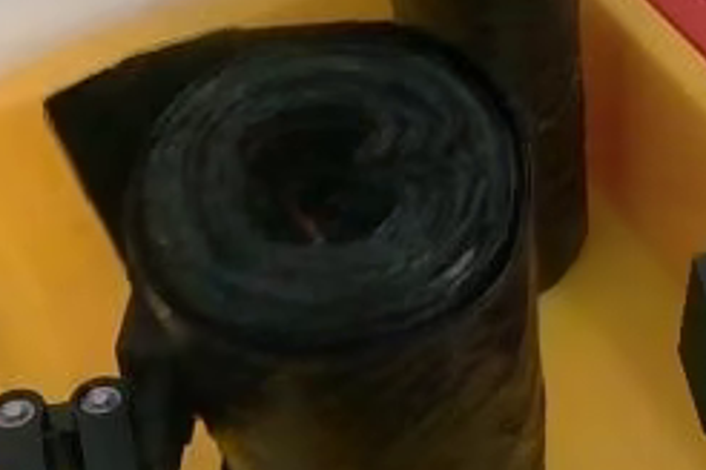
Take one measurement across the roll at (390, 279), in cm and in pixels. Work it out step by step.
Actual size ≈ 4.0 cm
Edge pixels: (146, 303), (532, 266)
Size in the image = √((532 − 146)² + (303 − 266)²) = 388 px
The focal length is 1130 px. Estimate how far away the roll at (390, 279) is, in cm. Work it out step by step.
Distance from the camera = focal length × actual size ÷ size in the image = 1130 × 4.0 ÷ 388 = 11.6 cm
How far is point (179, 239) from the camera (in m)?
0.117
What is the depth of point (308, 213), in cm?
12.2
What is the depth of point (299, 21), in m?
0.297
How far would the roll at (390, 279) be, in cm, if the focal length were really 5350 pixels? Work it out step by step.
Distance from the camera = focal length × actual size ÷ size in the image = 5350 × 4.0 ÷ 388 = 55.2 cm
